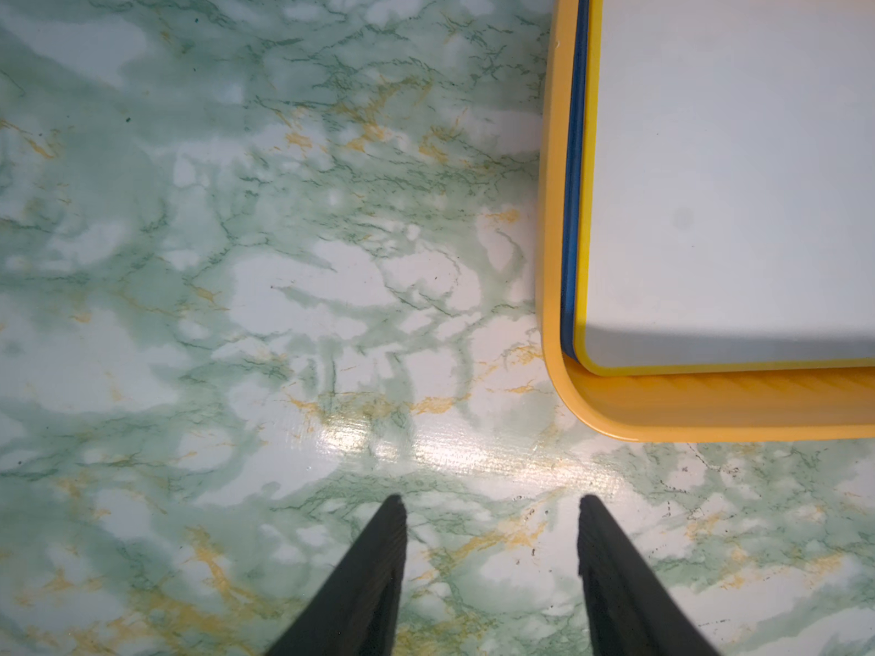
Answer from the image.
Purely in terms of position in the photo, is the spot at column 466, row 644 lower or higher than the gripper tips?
In the photo, the spot at column 466, row 644 appears lower than the gripper tips.
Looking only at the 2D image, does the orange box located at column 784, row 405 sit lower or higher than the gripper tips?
The orange box located at column 784, row 405 is higher in the 2D image.
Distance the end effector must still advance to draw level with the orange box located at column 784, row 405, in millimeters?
95 millimeters along the approach axis.
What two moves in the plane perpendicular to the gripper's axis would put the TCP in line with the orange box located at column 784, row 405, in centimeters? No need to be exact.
Move 16 centimeters to the right and 5 centimeters down.
